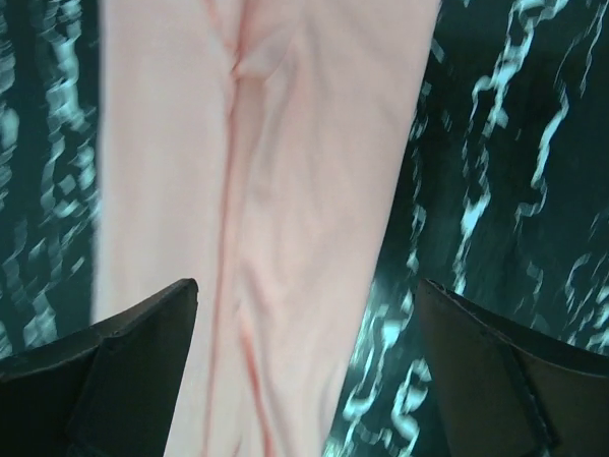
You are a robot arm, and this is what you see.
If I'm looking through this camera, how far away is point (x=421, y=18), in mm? 256 millimeters
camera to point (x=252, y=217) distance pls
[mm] 297 millimeters
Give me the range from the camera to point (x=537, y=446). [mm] 70 millimeters
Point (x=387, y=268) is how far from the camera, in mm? 296 millimeters
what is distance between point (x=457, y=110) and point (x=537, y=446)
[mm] 237 millimeters
